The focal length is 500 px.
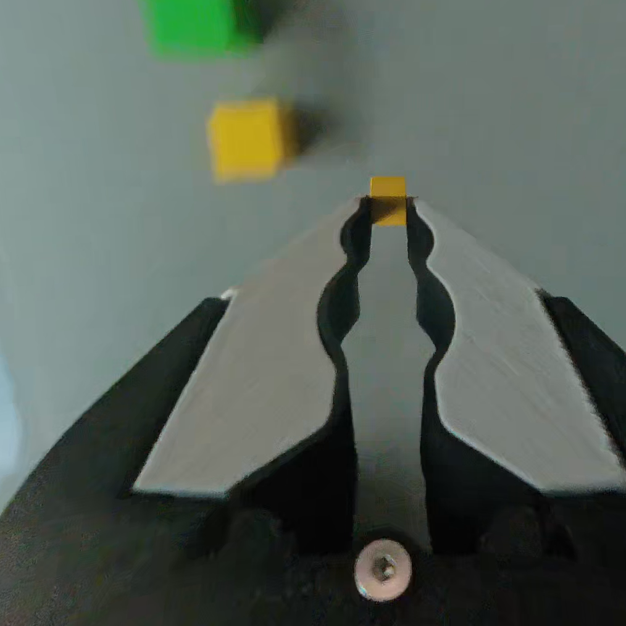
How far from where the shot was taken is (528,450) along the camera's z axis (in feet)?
0.220

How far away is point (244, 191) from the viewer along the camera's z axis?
0.230 metres

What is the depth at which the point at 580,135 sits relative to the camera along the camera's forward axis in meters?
0.185

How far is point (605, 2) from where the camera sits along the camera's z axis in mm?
164

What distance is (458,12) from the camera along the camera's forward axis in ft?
0.586

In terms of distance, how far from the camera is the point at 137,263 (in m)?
0.256

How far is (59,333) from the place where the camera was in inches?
11.11

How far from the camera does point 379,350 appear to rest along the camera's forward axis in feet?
0.808
